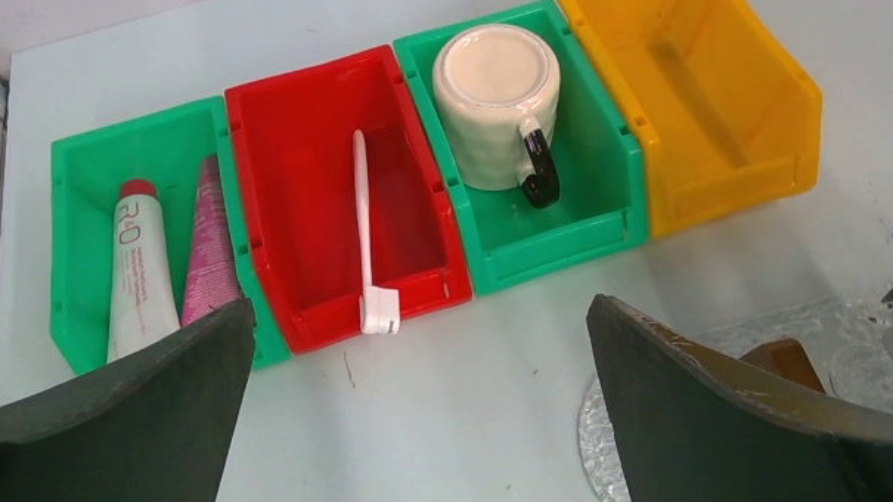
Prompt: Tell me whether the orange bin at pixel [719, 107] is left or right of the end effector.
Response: Right, as far as I can tell.

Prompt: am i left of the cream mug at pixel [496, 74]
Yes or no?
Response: Yes

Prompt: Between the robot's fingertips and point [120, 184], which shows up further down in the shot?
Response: The robot's fingertips are further down in the shot.

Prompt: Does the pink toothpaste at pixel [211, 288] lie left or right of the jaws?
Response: Should be left.

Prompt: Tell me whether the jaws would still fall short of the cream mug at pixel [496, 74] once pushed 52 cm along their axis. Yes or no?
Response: No

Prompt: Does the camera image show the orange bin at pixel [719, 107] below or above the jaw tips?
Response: In the camera image, the orange bin at pixel [719, 107] is above the jaw tips.

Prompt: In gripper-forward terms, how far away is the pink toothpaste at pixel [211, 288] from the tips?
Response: I'd say 12.4 cm.

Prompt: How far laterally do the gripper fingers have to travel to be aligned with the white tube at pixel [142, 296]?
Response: Around 18.6 cm left.

